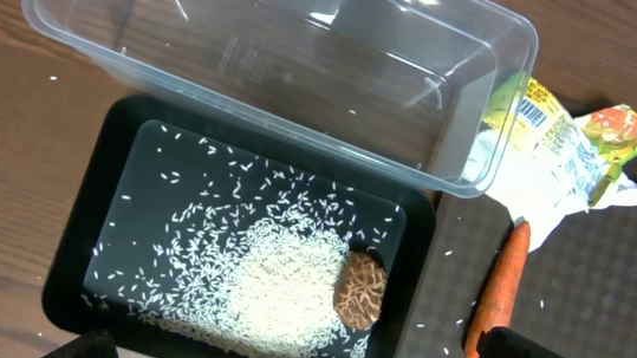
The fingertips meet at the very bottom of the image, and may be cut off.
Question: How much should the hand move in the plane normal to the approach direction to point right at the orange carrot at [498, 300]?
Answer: 17.2 centimeters right; 14.2 centimeters down

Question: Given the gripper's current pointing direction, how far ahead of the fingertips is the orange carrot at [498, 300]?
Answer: approximately 19.4 centimeters

